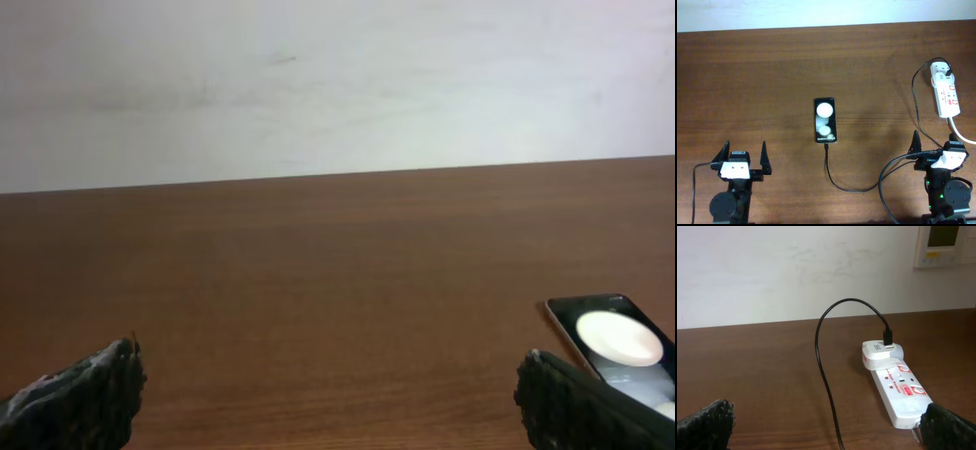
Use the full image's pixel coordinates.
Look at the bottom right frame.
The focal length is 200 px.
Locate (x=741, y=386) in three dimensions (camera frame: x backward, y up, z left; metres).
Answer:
(-0.370, -0.089, 0.155)

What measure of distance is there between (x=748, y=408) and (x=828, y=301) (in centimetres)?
38.5

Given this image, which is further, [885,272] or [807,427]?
[885,272]

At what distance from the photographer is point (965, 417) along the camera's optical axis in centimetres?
29.1

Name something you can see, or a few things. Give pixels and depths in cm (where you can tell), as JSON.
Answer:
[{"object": "strip", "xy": [900, 389], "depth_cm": 31.2}, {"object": "cable", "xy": [826, 381]}, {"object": "wall panel", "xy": [950, 244], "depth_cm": 55.4}]

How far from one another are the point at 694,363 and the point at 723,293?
0.22m

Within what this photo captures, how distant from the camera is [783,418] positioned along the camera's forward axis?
304 mm

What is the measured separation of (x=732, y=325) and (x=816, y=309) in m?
0.26

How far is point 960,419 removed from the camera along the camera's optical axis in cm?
7.4

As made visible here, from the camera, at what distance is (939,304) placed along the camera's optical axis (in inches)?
25.67

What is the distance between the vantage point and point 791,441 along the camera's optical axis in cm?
27.2

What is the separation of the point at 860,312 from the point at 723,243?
418 millimetres

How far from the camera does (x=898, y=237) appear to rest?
543 mm

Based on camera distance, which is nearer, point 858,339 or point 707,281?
point 858,339

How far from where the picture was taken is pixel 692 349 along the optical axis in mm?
496

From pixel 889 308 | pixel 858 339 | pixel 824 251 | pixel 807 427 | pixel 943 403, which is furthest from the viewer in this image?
pixel 889 308

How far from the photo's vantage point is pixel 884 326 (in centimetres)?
56.8

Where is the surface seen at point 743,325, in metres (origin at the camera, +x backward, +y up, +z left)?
(-0.607, 0.036, 0.247)
